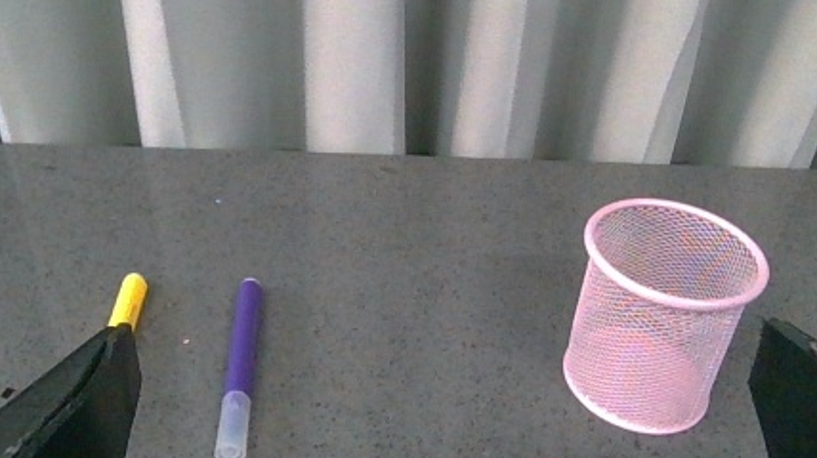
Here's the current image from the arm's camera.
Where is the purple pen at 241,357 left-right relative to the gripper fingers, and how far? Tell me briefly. Estimate: 8.0 cm left.
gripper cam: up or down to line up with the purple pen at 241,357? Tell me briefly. I'd say down.
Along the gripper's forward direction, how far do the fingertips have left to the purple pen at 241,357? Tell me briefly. That'd be 25.4 cm.
